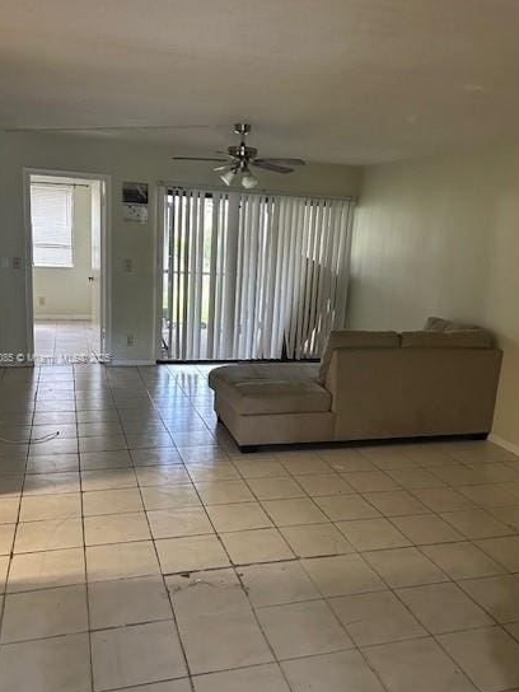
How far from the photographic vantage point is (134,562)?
101 inches

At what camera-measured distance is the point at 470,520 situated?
3133 mm

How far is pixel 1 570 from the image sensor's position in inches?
96.8

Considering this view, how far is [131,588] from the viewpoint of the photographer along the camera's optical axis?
7.79 ft

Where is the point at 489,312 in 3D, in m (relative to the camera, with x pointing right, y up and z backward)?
(1.84, 0.27, -4.59)

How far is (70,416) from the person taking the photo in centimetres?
458

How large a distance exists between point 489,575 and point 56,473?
2449mm

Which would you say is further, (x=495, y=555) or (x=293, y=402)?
(x=293, y=402)

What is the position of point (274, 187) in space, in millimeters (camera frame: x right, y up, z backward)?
(168, 1798, -6606)

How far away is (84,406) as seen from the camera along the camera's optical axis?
4.87m

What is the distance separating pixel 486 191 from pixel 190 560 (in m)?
3.72

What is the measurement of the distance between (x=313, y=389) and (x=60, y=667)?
2.55 meters

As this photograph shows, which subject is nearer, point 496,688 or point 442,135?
point 496,688

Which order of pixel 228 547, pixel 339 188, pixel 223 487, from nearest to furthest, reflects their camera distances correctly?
pixel 228 547, pixel 223 487, pixel 339 188

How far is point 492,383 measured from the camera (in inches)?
175

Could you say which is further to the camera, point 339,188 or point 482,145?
point 339,188

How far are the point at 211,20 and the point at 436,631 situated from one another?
8.59 feet

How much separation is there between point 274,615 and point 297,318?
4933mm

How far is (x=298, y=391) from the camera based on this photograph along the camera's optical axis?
4.08 meters

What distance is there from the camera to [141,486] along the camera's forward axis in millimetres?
3355

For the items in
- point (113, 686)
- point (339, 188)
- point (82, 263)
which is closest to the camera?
point (113, 686)

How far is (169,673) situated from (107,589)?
1.81ft

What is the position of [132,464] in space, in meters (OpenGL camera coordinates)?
(-0.80, -0.76, -3.67)
